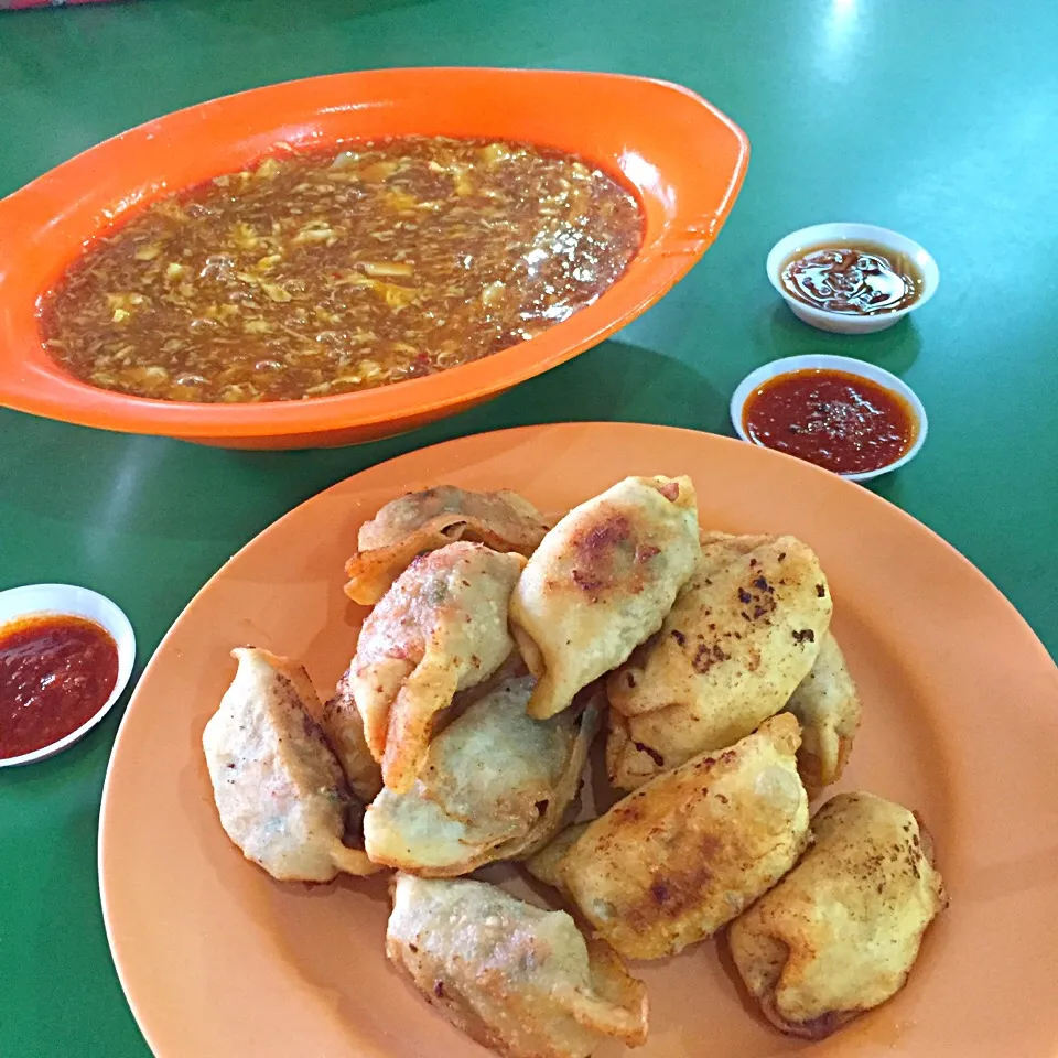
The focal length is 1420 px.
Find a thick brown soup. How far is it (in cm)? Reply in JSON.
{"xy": [341, 269], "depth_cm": 50.9}
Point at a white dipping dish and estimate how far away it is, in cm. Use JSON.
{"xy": [832, 365], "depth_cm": 48.4}
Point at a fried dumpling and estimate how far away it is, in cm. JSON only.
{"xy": [687, 845], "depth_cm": 35.4}
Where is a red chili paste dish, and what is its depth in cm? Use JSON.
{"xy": [832, 413], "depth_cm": 47.3}
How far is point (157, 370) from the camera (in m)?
0.47
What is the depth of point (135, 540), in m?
0.46
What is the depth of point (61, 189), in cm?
52.0
